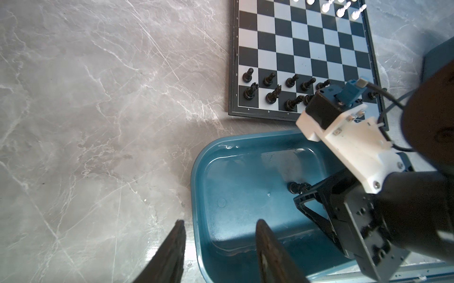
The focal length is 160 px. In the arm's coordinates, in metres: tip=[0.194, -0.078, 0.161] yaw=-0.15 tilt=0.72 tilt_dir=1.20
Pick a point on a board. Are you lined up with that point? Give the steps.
Board: at (290, 39)
Spot straight below the gripper: (201, 200)
Gap right in the picture ≈ 0.166 m
Gap up in the picture ≈ 0.270 m
Picture right, in the arm's axes = (cos(yaw), sin(yaw)) = (cos(-0.15), sin(-0.15)) = (0.989, -0.149)
Picture up, in the arm's axes = (-sin(yaw), cos(yaw)) = (0.149, 0.989)
Move = gap right * picture right + gap up * picture up = 0.166 * (0.989, -0.149) + 0.270 * (0.149, 0.989) = (0.204, 0.242) m
New position = tip + move = (0.194, -0.078) + (0.204, 0.242) = (0.398, 0.164) m
Distance to move = sqrt(0.204^2 + 0.242^2) = 0.317 m
Lined up (within 0.02 m)? 0.317 >= 0.02, so no
